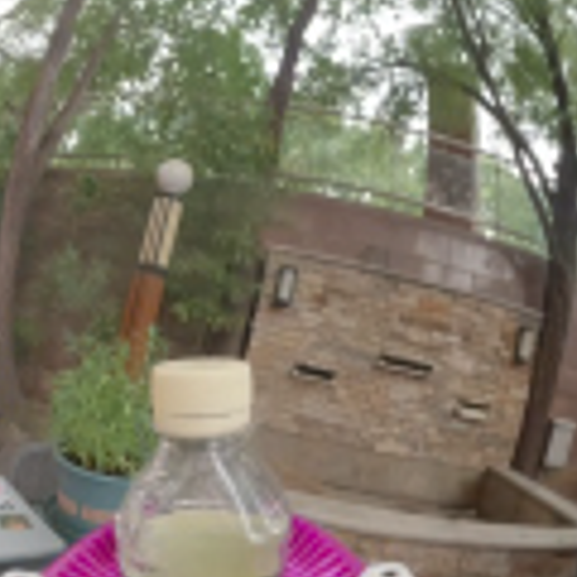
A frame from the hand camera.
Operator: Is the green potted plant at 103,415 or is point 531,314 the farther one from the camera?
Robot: Point 531,314
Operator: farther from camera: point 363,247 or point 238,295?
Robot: Point 363,247
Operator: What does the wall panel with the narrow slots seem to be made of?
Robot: It seems to be made of rough stone pieces.
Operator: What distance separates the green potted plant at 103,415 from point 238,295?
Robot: 243 cm
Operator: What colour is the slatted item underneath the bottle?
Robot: bright pink or magenta
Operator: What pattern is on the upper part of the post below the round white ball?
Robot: dark crisscrossing lines
